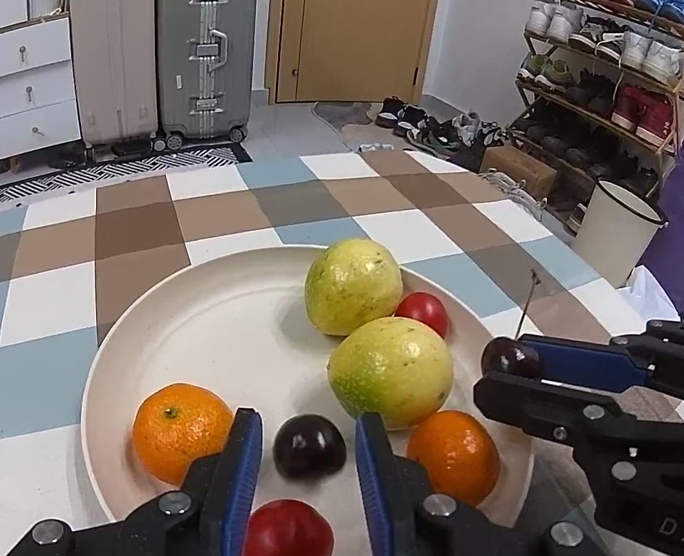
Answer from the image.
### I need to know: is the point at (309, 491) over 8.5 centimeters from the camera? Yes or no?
yes

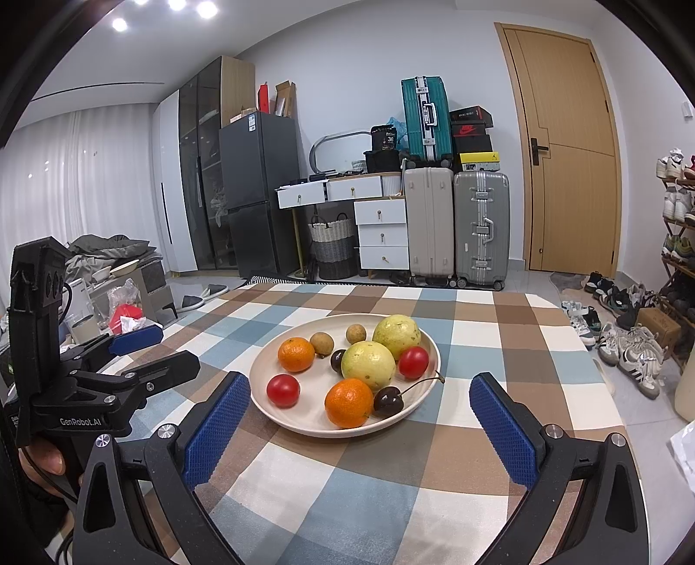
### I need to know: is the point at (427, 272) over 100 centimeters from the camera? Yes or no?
yes

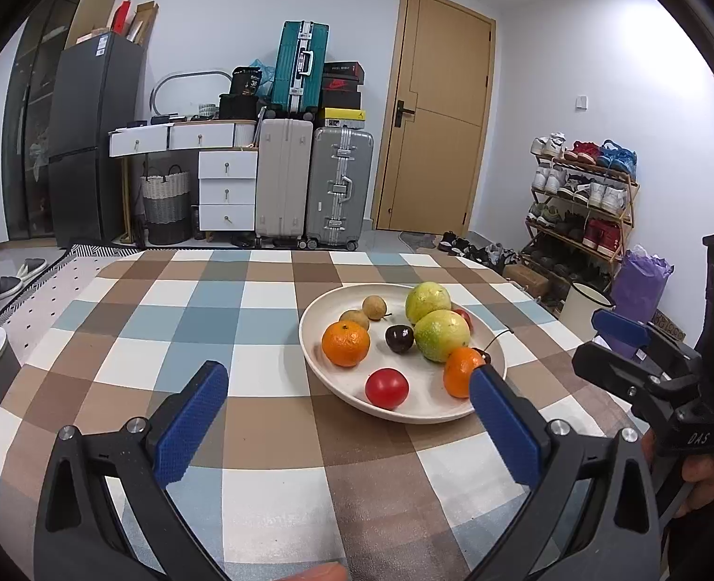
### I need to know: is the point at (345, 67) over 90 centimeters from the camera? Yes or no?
yes

